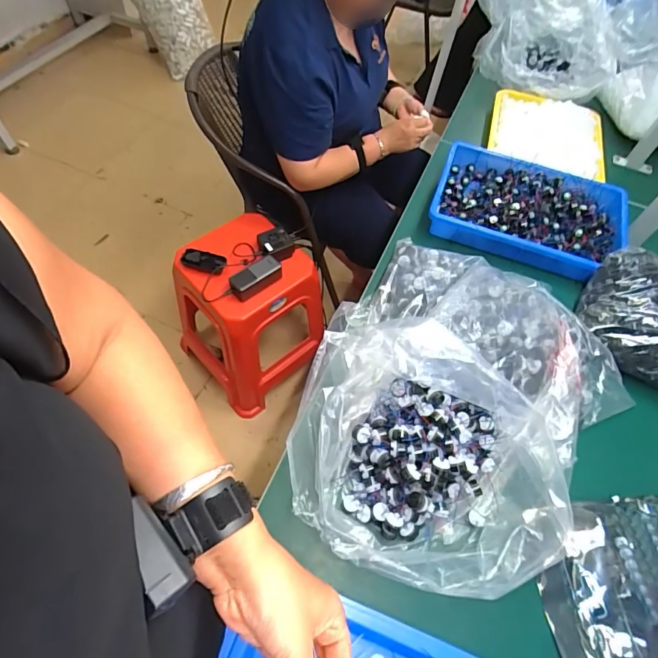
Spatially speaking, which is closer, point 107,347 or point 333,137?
point 107,347

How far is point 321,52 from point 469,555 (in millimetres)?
986

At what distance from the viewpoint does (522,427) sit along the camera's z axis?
0.550m

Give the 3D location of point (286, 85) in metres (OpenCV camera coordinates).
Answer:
(-0.090, -0.517, 0.895)

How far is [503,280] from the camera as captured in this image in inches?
28.01

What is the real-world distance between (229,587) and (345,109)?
1062mm

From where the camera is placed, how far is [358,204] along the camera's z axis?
3.861 feet

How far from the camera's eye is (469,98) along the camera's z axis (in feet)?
3.782

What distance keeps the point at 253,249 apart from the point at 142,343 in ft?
2.764

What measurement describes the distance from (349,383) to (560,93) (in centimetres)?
104.9

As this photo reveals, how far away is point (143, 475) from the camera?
0.297 m

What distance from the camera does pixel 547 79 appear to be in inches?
44.90

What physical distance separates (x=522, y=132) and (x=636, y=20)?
357 mm

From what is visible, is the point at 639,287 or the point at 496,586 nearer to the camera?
the point at 496,586

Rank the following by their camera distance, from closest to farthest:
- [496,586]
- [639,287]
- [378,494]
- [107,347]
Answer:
[107,347], [496,586], [378,494], [639,287]

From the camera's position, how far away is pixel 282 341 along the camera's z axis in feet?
5.282

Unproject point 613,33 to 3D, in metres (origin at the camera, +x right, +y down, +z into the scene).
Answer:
(0.689, -0.715, 1.022)

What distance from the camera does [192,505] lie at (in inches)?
11.56

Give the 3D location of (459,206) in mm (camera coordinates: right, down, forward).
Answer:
(266, -249, 858)

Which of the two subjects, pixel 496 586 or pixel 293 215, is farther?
pixel 293 215

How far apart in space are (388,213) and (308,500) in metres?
0.900

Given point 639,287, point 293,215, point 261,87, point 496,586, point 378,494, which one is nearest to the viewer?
point 496,586

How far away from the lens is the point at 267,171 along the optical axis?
1.116 meters
